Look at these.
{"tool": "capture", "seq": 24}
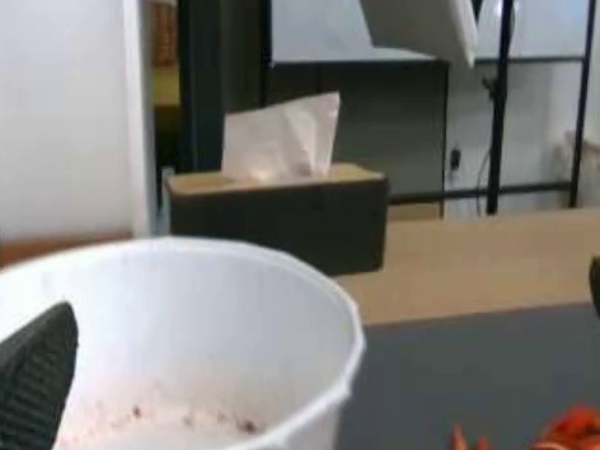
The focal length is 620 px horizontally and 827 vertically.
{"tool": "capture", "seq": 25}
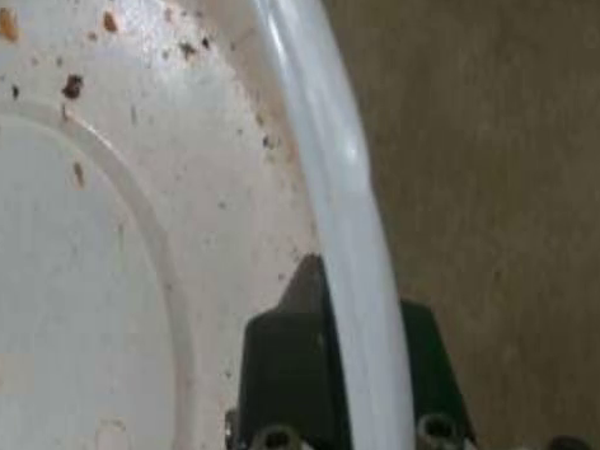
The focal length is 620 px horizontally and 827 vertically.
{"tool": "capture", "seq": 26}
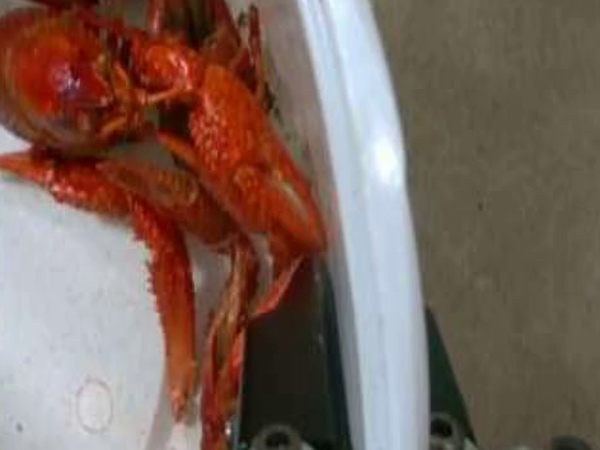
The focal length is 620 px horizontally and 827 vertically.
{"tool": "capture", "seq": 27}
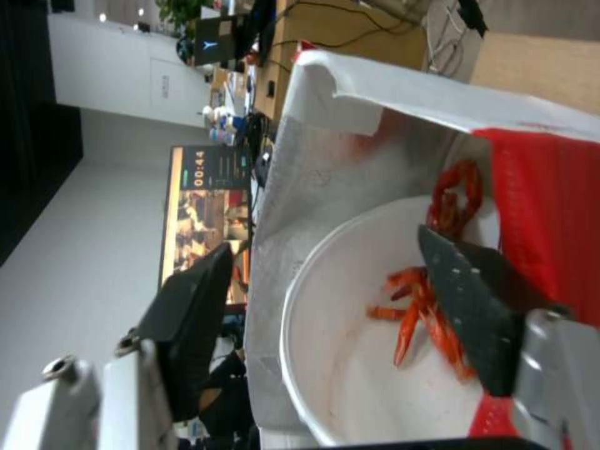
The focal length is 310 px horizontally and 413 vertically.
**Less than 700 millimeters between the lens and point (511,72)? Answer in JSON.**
{"answer": true}

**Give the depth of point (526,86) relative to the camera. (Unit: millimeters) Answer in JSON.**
{"answer_mm": 368}

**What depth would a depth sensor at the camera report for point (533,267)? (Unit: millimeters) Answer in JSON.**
{"answer_mm": 142}

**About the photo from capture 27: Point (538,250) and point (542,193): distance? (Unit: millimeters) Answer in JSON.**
{"answer_mm": 20}

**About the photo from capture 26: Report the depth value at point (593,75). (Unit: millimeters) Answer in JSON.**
{"answer_mm": 641}

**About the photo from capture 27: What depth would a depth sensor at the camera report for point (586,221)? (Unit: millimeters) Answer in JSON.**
{"answer_mm": 147}

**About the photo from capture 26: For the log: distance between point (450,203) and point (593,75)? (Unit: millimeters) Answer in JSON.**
{"answer_mm": 172}

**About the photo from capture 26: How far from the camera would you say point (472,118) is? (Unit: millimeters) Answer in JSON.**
{"answer_mm": 688}

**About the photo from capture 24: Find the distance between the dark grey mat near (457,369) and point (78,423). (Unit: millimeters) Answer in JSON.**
{"answer_mm": 286}

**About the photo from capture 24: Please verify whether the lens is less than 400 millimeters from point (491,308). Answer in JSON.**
{"answer": false}

